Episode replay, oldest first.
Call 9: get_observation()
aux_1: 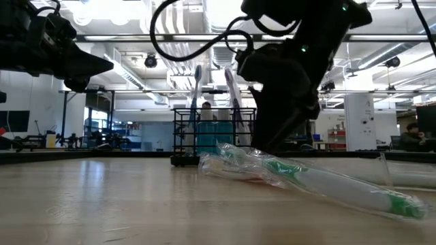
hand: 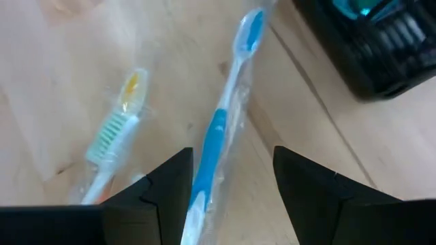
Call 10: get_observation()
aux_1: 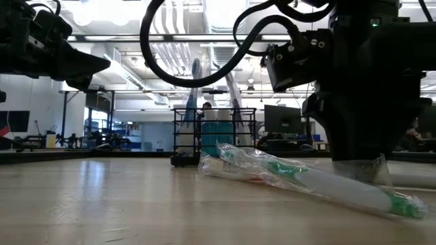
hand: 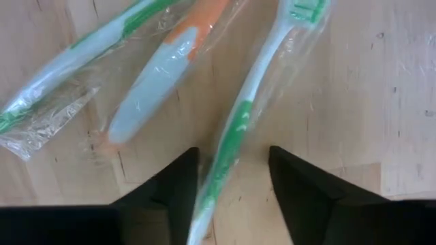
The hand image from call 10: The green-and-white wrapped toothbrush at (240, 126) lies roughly 26 millimeters from the fingertips.
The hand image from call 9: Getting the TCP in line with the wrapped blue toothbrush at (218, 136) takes 10 millimeters to the left and 2 millimeters up.
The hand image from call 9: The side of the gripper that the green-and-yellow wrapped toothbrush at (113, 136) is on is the left.
